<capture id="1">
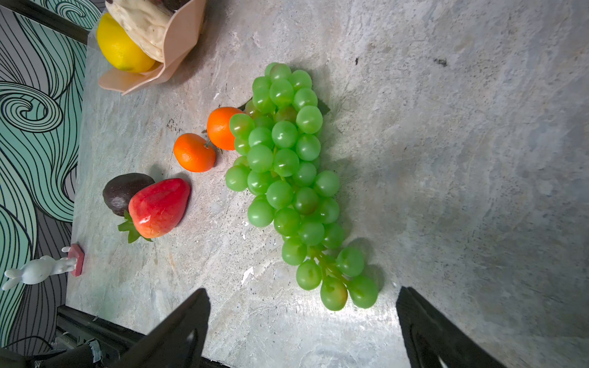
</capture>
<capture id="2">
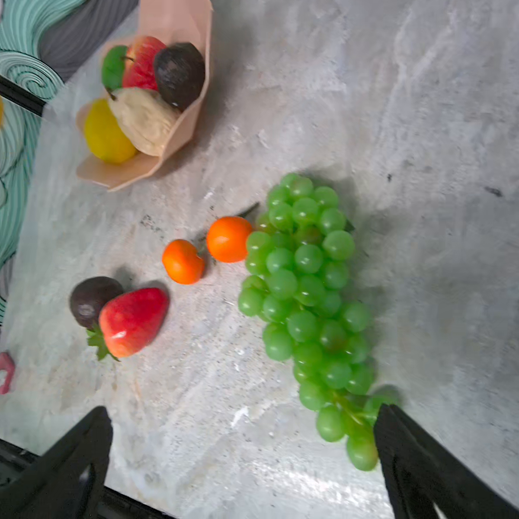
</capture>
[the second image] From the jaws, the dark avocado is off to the left as seen in the photo.
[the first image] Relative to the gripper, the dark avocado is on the left.
